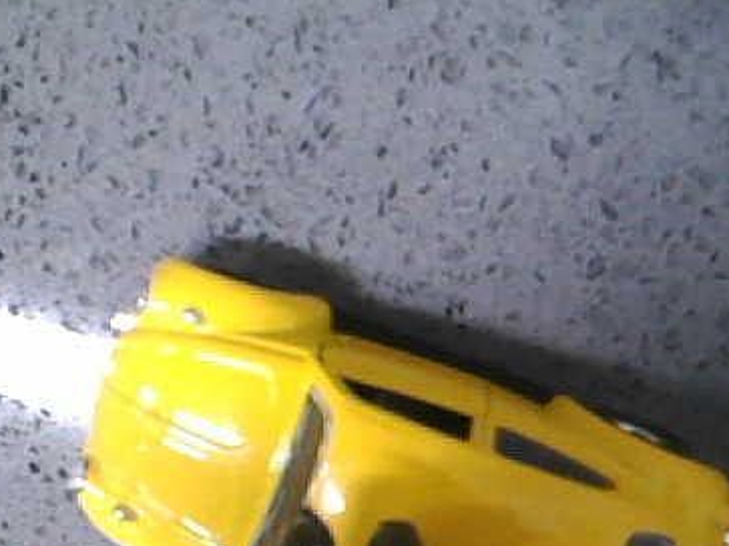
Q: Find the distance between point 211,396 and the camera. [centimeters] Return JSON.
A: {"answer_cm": 14.6}
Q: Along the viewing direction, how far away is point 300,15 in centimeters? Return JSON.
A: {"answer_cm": 16.8}
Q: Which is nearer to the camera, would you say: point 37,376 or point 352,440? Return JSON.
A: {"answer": "point 352,440"}
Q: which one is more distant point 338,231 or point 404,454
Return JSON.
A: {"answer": "point 338,231"}
